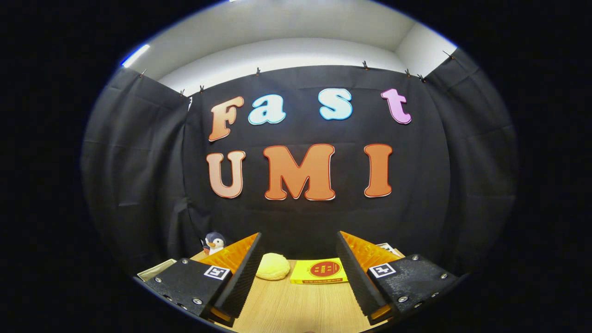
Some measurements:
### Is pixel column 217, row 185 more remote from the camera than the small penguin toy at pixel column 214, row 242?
yes

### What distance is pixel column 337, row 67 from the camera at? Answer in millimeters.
785 mm

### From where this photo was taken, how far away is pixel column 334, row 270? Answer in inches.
19.5 in

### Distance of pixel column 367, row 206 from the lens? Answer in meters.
0.723 m

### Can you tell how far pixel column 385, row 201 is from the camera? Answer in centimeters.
71.0 cm

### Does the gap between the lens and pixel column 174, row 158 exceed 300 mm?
yes

